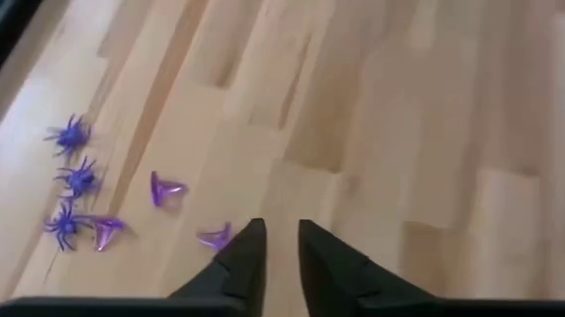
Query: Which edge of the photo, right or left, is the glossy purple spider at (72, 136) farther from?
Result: Right
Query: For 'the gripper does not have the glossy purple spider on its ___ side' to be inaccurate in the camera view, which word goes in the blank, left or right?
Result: Left
